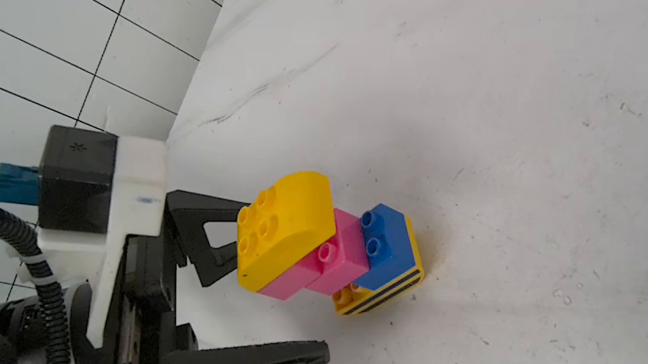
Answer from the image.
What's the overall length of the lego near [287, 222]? 5.5 centimeters
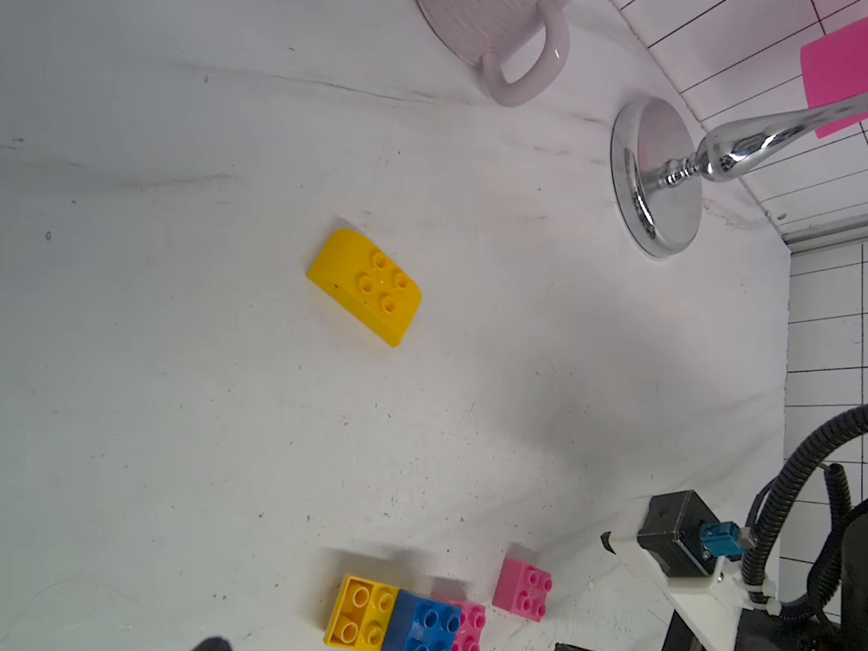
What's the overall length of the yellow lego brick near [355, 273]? 6.1 centimeters
